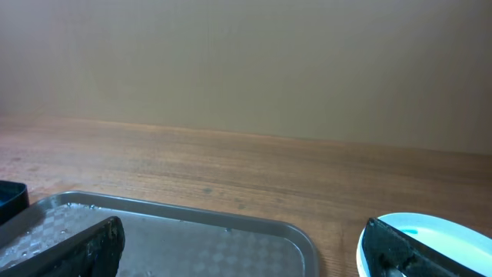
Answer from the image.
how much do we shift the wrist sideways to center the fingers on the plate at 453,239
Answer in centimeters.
Roughly 26.4 cm right for the plate at 453,239.
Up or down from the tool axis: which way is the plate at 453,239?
Move the gripper down.
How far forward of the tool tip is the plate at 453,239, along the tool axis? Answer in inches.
Roughly 6.3 in ahead of the tips.
